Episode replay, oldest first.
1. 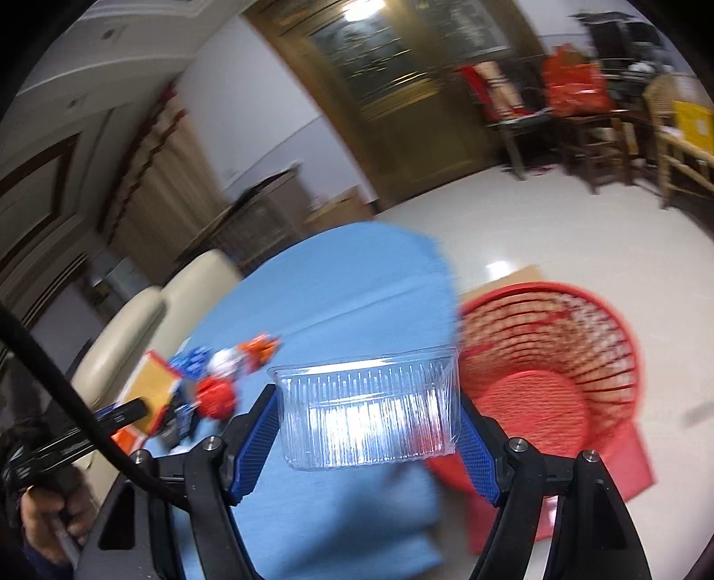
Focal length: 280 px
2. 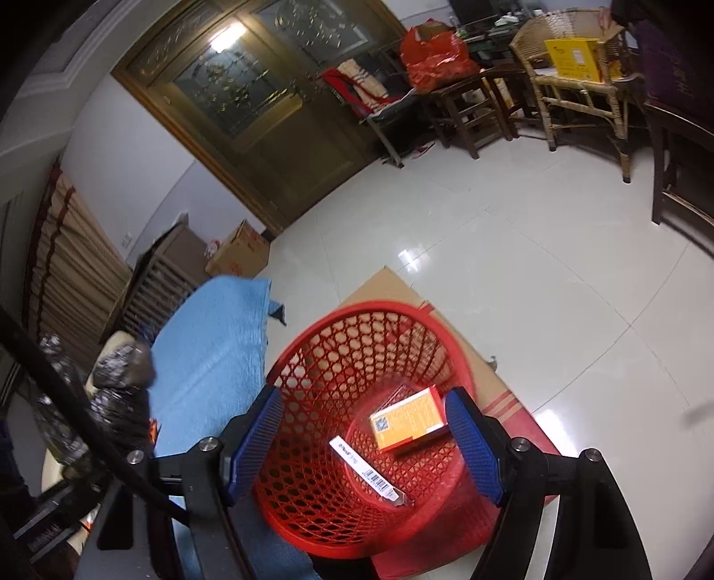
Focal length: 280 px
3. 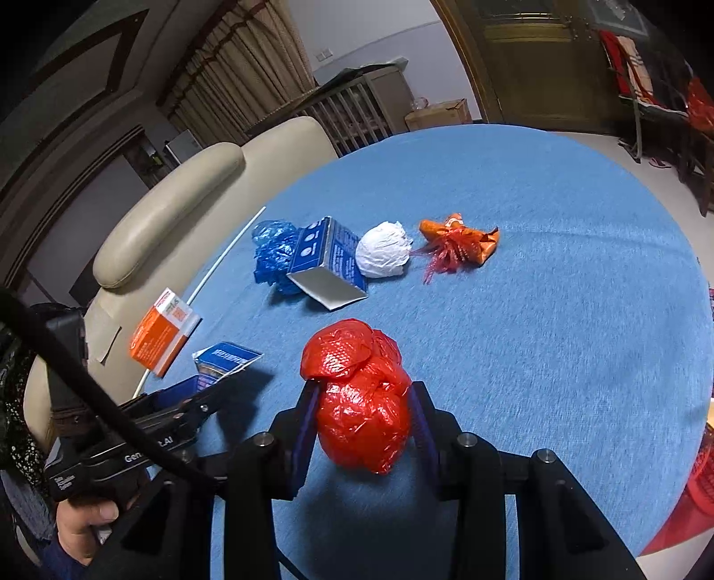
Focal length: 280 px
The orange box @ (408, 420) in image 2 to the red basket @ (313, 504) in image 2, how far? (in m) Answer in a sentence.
The actual distance between the orange box @ (408, 420) in image 2 and the red basket @ (313, 504) in image 2 is close to 0.14 metres.
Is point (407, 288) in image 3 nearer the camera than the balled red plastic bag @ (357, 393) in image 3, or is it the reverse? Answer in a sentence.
In the depth comparison of point (407, 288) in image 3 and the balled red plastic bag @ (357, 393) in image 3, the closer one is the balled red plastic bag @ (357, 393) in image 3.
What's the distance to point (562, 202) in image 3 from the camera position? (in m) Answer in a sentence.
Along the camera's viewing axis, point (562, 202) in image 3 is 0.22 metres out.
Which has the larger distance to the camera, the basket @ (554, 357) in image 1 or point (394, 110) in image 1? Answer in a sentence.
Of the basket @ (554, 357) in image 1 and point (394, 110) in image 1, the one with the larger depth is point (394, 110) in image 1.
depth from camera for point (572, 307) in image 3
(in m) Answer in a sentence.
The range from the camera to point (572, 307) in image 3 is 0.15 metres.
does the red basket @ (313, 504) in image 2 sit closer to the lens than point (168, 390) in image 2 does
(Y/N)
Y
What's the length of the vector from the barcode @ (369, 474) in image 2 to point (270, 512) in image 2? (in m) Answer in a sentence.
A string stretched from the barcode @ (369, 474) in image 2 to point (270, 512) in image 2 would measure 0.11 metres.
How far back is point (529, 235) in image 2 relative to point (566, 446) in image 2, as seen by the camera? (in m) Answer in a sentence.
Along the optical axis, point (529, 235) in image 2 is offset behind point (566, 446) in image 2 by 0.41 metres.
